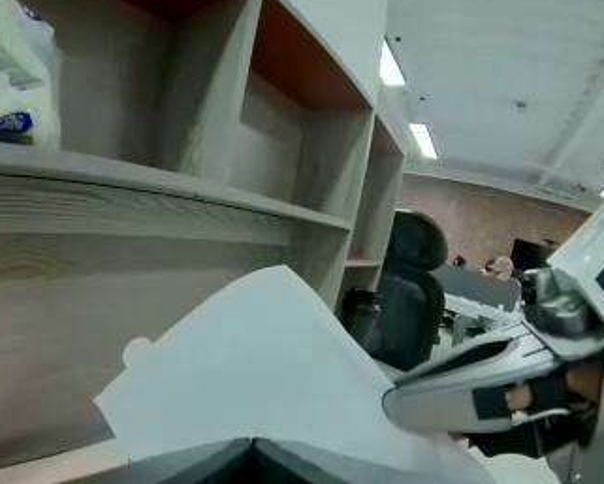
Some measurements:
- depth reading for the surface at (42, 283): 8.4 inches
- the surface at (507, 230) range from camera: 169.2 inches
- more distant: the surface at (488, 142) or the surface at (300, 100): The surface at (488, 142)
- depth to the surface at (228, 57): 9.7 inches
- camera-to-surface at (480, 132) distance: 138.1 inches
- the surface at (81, 226) observed depth: 9.4 inches
